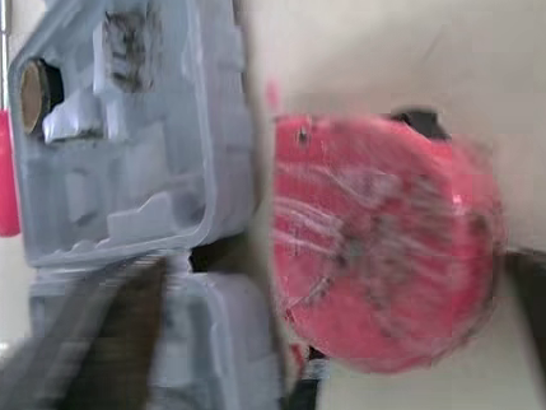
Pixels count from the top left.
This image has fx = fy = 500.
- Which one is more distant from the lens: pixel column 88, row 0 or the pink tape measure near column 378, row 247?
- Pixel column 88, row 0
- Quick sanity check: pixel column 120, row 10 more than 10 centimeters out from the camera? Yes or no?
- Yes
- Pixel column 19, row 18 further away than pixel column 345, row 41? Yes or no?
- Yes
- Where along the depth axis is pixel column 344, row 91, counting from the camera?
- 12.6 centimeters
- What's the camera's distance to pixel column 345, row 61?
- 12.5 centimeters
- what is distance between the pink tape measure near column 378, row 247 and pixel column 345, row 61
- 4.9 centimeters
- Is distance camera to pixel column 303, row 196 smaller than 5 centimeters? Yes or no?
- No
